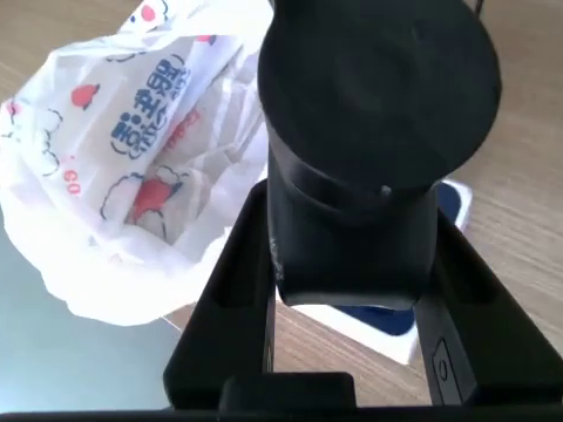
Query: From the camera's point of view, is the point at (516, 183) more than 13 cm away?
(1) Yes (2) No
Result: 1
